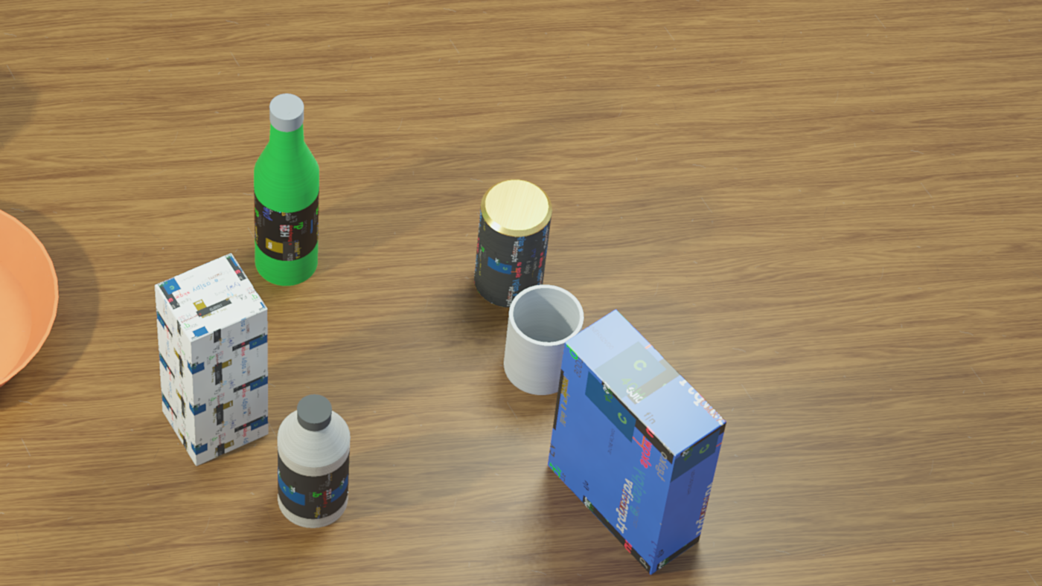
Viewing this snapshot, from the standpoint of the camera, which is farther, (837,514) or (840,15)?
(840,15)

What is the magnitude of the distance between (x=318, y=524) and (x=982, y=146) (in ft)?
2.630

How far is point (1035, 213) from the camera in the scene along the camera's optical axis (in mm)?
2816

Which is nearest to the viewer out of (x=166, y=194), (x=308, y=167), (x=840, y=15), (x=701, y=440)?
(x=701, y=440)

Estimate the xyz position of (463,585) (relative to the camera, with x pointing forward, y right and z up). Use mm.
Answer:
(2525, -51, -260)

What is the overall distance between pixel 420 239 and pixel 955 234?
1.725 feet

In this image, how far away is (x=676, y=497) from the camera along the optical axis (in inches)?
96.54

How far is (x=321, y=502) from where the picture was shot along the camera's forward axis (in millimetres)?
2515

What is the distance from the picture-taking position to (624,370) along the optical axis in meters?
2.430

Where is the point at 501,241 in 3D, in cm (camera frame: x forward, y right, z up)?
(261.9, -1.8, 4.8)

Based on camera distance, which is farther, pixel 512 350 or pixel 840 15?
pixel 840 15

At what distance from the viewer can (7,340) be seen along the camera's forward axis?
263.9 cm

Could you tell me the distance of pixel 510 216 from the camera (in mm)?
2615

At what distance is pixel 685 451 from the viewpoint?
7.841 ft

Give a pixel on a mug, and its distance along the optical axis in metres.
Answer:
[539, 337], 2.683 metres

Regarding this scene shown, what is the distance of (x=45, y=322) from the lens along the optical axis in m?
2.618

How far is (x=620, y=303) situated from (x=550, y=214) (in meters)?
0.142

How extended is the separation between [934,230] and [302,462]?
2.335ft
